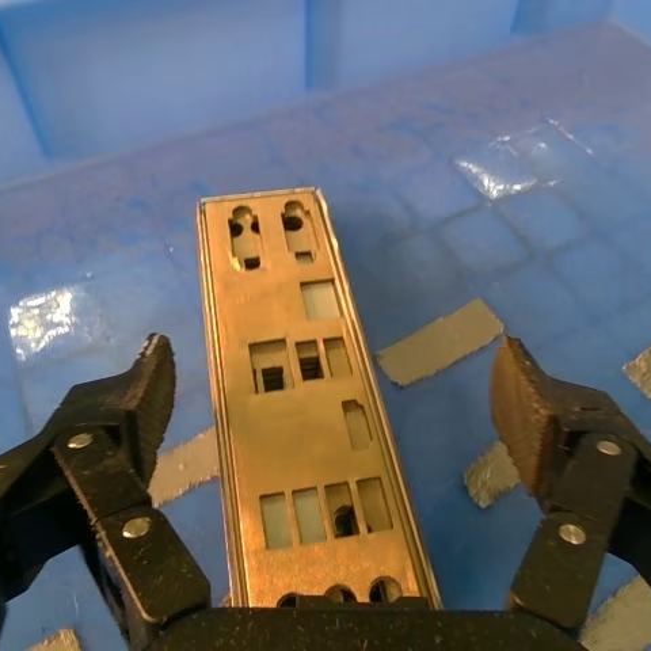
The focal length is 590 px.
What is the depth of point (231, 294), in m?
0.188
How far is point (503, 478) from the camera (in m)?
0.170
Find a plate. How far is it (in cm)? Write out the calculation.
Location: (307, 421)
Endpoints: (215, 414), (379, 395)
Size in pixels = √((379 - 215)² + (414 - 395)²) = 165 px
Real size ≈ 4.6 cm
Depth = focal length × real size / size in pixels = 590 × 4.6 / 165 = 16.4 cm
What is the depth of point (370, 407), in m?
0.162
